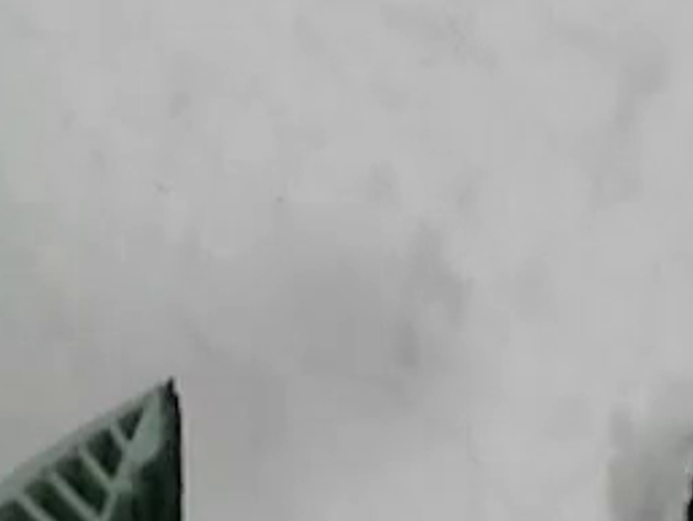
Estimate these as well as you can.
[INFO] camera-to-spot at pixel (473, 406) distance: 17.8 centimeters
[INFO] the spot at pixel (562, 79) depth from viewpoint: 18.5 centimeters
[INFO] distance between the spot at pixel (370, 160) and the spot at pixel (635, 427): 5.4 centimeters
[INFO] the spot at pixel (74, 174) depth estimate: 18.9 centimeters
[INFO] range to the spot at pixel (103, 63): 19.2 centimeters
